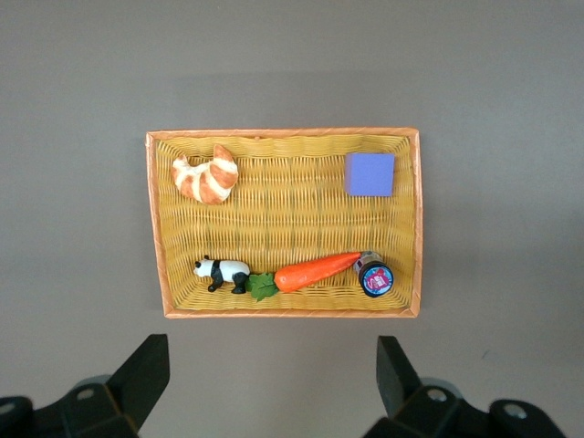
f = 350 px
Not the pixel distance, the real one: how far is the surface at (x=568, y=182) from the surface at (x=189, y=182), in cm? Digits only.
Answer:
60.5
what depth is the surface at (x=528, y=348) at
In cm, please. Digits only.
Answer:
60.8
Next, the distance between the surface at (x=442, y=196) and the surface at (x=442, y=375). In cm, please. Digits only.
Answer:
31.5
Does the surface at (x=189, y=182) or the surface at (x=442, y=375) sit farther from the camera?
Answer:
surface at (x=442, y=375)
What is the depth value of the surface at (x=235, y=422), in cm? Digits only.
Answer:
63.6
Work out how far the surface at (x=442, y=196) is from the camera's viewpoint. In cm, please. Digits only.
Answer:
57.6
